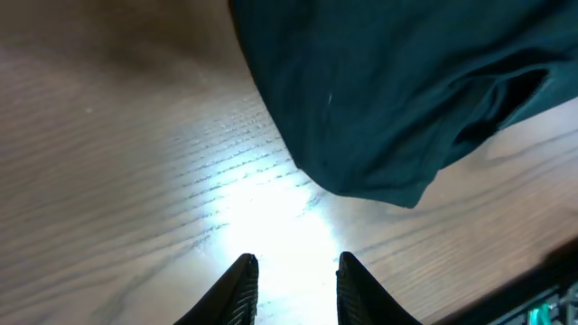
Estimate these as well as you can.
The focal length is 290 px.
required lateral move for the black garment at x=396, y=78	Right
remaining stroke from fingertips to the black garment at x=396, y=78	5 inches
